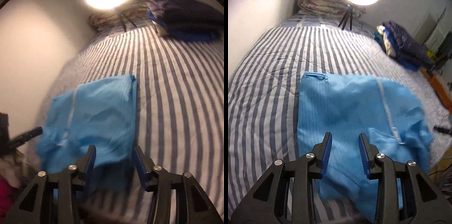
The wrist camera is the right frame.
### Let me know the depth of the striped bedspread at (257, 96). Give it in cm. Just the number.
19.8

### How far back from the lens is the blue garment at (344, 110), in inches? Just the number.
7.8

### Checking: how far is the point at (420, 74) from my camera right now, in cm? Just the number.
54.0

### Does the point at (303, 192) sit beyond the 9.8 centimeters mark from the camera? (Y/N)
N.

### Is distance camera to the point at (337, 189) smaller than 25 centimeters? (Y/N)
Y.

